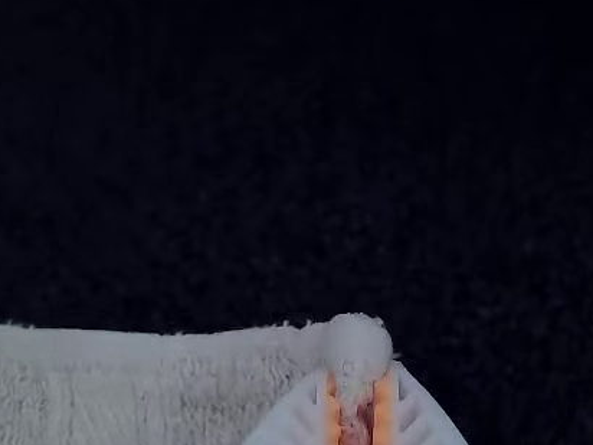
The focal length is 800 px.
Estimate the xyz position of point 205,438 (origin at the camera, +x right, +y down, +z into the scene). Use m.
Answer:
(-0.014, 0.032, 0.113)

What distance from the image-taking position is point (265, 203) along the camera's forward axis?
16.4 centimetres

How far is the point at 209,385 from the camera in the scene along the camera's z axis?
117mm

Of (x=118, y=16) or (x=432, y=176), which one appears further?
(x=118, y=16)

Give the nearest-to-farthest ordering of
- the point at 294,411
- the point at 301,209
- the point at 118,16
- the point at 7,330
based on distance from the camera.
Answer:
the point at 294,411
the point at 7,330
the point at 301,209
the point at 118,16

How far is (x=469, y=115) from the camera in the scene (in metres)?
0.169

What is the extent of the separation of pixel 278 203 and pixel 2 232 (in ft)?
0.206

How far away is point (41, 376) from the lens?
11.9 cm

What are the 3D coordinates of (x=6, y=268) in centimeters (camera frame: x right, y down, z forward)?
(-6.4, 0.9, 16.2)

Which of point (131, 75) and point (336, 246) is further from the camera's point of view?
point (131, 75)

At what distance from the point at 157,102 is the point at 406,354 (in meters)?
0.079

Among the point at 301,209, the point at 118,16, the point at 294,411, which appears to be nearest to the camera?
the point at 294,411

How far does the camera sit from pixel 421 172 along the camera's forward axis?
164 mm

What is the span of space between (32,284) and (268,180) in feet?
0.181

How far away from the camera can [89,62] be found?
0.184m

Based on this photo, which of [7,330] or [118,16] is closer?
[7,330]

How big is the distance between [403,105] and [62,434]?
0.101 metres

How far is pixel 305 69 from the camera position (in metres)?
0.177

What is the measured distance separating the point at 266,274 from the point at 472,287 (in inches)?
1.59

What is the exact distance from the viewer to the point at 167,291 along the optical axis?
15.7cm

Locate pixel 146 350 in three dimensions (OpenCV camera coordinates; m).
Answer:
(-0.026, 0.022, 0.132)

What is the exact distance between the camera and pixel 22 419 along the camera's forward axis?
11.5 cm

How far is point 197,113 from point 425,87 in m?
0.051
